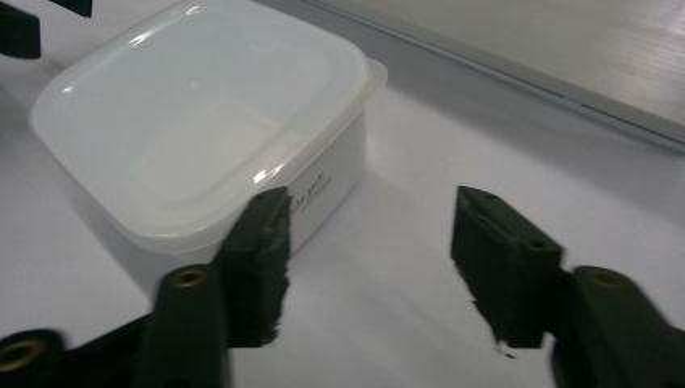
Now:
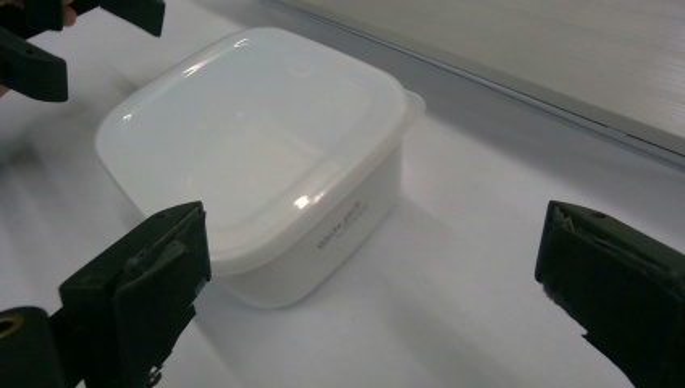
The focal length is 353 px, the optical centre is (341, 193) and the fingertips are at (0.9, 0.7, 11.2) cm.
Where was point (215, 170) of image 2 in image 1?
[167, 145]
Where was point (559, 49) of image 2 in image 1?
[521, 21]
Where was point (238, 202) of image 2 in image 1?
[192, 177]
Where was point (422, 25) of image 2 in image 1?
out of view
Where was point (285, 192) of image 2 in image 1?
[242, 165]
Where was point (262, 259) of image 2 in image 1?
[220, 235]
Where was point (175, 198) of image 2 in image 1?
[130, 179]
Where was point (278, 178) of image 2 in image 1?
[234, 151]
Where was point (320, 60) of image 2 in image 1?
[278, 28]
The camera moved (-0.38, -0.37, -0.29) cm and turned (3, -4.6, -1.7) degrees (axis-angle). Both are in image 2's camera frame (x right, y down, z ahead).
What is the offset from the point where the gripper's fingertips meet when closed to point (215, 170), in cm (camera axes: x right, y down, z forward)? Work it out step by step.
Same point in image 1: (167, 145)
Lens distortion: small
Without the rotation = (167, 145) rotated by (-3, 4.6, 1.7) degrees = (203, 161)
Shift in x = 203 − 215 = -12 px
Pixels from centre = 203 − 341 = -138 px
Depth = (focal length × move right − pixels from centre × move ahead) / shift = (353 × (-0.38) − (-138) × (-0.29)) / (-12) = (-134.14 − 40.02) / (-12) = -174.16 / (-12) = 14.5 cm
Right of the camera = (x − centre x) × depth / focal length = (215 − 341) × 14.5 / 353 = -5.2 cm
Down from the camera = (y − centre y) × depth / focal length = (170 − 193) × 14.5 / 353 = -0.9 cm
Offset = (right, down, depth) − fingertips = (-5.2, -0.9, 14.5) − (0.9, 0.7, 11.2) = (-6.1, -1.6, 3.3) cm
If I closed now, would that point be between the fingertips? no
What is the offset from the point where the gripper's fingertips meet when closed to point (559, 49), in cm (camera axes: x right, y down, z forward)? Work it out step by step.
Same point in image 1: (521, 21)
Lens distortion: small
Without the rotation = (521, 21) rotated by (-3, 4.6, 1.7) degrees = (558, 42)
Shift in y = 42 − 49 = -7 px, too small to triangulate
Depth ≈ 22.0 cm
Right of the camera ≈ 13.8 cm
Down from the camera ≈ -9.1 cm
Offset = (right, down, depth) − fingertips = (13.8, -9.1, 22.0) − (0.9, 0.7, 11.2) = (12.9, -9.8, 10.8) cm
If I closed now, would that point be between the fingertips? no
